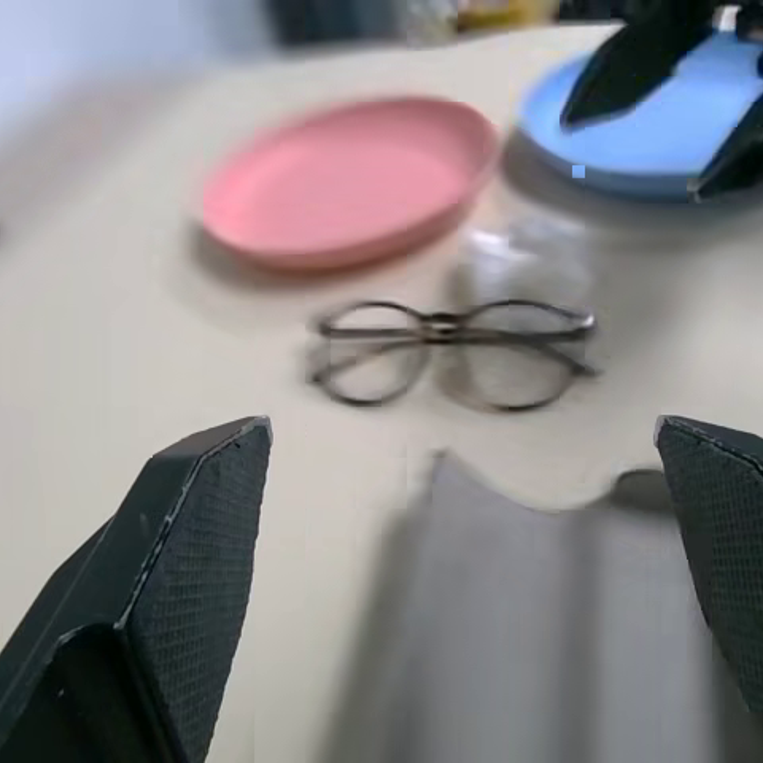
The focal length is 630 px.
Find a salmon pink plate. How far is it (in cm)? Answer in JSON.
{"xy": [426, 150], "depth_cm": 44.2}
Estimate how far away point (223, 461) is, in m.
0.081
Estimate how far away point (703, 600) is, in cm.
8.9
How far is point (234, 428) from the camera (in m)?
0.091
